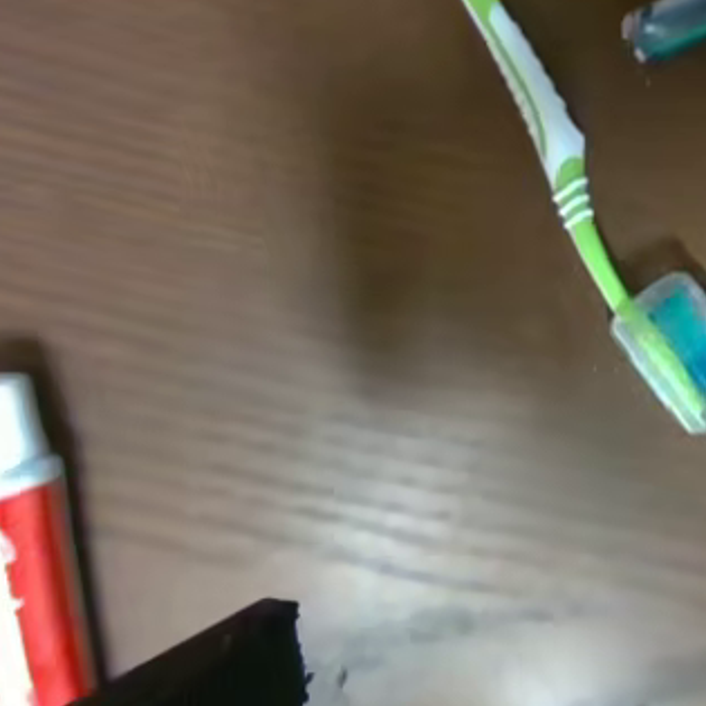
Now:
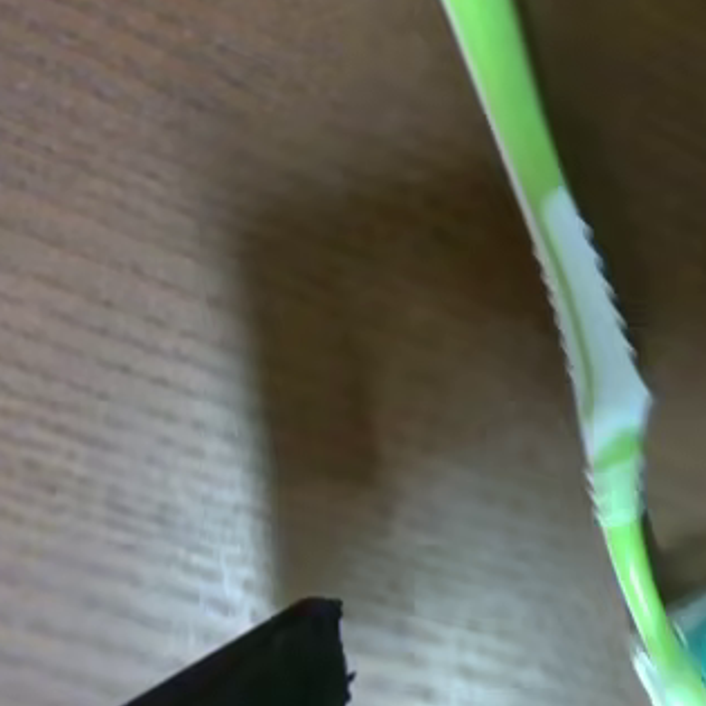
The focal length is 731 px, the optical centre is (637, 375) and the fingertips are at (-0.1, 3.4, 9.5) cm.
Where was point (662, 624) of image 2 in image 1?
[627, 302]
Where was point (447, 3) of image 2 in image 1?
out of view
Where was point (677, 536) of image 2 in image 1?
[631, 252]
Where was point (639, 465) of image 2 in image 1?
[586, 187]
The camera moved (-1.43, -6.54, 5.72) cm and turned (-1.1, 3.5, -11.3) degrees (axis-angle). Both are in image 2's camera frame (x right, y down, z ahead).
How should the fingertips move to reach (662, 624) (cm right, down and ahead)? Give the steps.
Match in image 1: (627, 302)
Lens distortion: small
With the camera's turn undone = (627, 302) rotated by (1.1, -3.5, 11.3) degrees = (598, 283)
Shift in y = 283 - 624 = -341 px
Pixels from centre = 283 - 375 = -92 px
Depth = (focal length * move down - pixels from centre * move ahead) / shift = (731 * (-6.54) - (-92) * 5.72) / (-341) = (-4780.74 - (-526.24)) / (-341) = -4254.5 / (-341) = 12.5 cm
Right of the camera = (x - centre x) * depth / focal length = (662 - 637) * 12.5 / 731 = 0.4 cm
Down from the camera = (y - centre y) * depth / focal length = (624 - 375) * 12.5 / 731 = 4.3 cm
From the fingertips = (right, down, depth) - fingertips = (0.4, 4.3, 12.5) - (-0.1, 3.4, 9.5) = (0.5, 0.9, 3.0) cm
If I closed now, would that point be between the fingertips? no
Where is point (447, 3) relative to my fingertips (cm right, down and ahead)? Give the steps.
Match in image 1: out of view, so can't triangulate
Depth by eye: about 9.6 cm
Right of the camera = (x - centre x) * depth / focal length = (447 - 637) * 9.6 / 731 = -2.5 cm
Down from the camera = (y - centre y) * depth / focal length = (3 - 375) * 9.6 / 731 = -4.9 cm
From the fingertips = (right, down, depth) - fingertips = (-2.5, -4.9, 9.6) - (-0.1, 3.4, 9.5) = (-2.4, -8.3, 0.1) cm
If I closed now, would that point be between the fingertips? no
